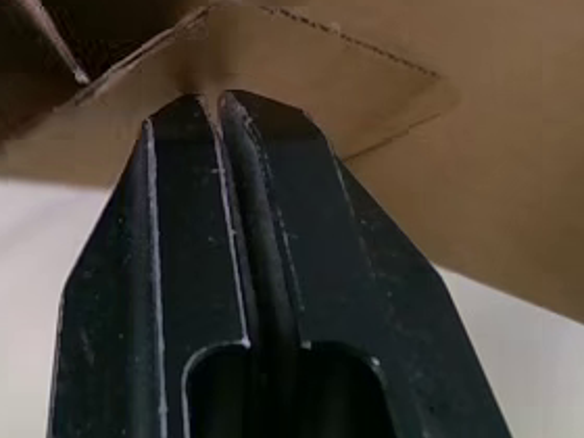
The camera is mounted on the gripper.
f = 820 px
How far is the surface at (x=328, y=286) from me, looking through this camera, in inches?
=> roughly 2.6 in
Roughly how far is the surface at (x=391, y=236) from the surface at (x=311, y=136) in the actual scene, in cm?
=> roughly 1.4 cm
